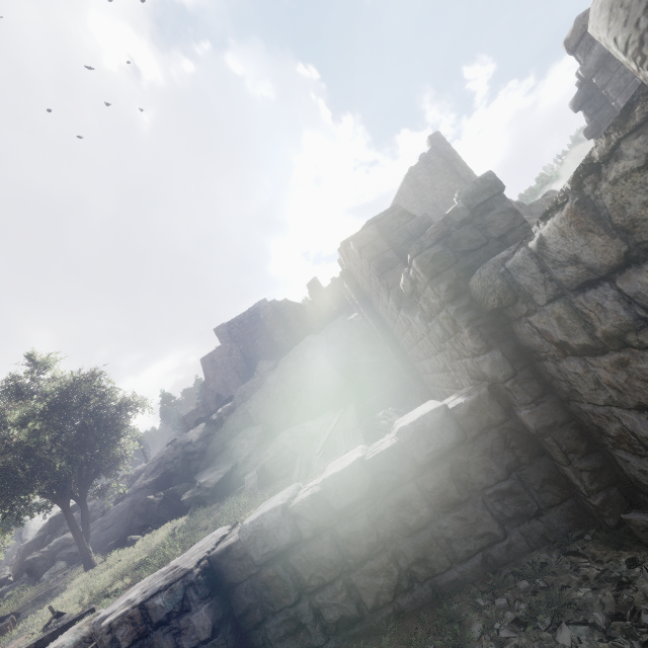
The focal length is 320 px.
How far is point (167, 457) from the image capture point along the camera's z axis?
97.6ft

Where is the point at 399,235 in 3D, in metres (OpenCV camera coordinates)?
(2.02, -2.37, 8.67)

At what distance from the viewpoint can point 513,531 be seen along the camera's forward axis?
3.49 meters

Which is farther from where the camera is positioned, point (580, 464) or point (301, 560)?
point (301, 560)

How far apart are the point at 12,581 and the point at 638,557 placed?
57641mm

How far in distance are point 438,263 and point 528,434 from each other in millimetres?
2166

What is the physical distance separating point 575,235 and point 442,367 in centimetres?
617

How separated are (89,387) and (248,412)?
10833mm

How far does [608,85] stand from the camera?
29.4 ft

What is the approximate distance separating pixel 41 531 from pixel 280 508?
5135 centimetres

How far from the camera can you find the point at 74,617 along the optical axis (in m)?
9.05

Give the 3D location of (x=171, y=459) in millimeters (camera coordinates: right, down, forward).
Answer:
(-13639, 12098, 29000)

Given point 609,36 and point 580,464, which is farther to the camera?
point 580,464

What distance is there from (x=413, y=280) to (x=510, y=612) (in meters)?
3.50

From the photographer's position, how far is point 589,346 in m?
2.39

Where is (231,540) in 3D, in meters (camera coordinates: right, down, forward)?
(-1.16, 2.72, 4.07)

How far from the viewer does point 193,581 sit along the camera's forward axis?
359 cm

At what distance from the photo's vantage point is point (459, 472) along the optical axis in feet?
12.0

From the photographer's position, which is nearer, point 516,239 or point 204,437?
point 516,239

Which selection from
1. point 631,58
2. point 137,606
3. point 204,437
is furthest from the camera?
point 204,437

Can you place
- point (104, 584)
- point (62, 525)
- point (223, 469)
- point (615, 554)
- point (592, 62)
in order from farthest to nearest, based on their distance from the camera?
1. point (62, 525)
2. point (223, 469)
3. point (104, 584)
4. point (592, 62)
5. point (615, 554)

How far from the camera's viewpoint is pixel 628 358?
211 centimetres

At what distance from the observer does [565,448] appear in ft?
10.7
